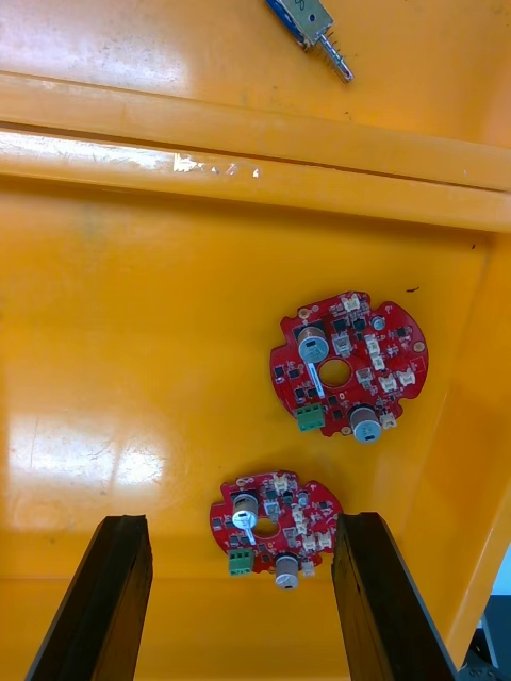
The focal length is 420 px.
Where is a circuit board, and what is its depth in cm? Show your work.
Location: (385, 355)
Endpoints: (272, 374), (427, 351)
Size in pixels = sqrt((427 - 272)^2 + (374 - 351)^2) = 157 px
Physical size ≈ 9.0 cm
Distance from the camera = focal length * physical size / size in pixels = 420 * 9.0 / 157 = 24.1 cm
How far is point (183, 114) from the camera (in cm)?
14.6
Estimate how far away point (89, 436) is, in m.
0.258
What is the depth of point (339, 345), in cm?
24.1
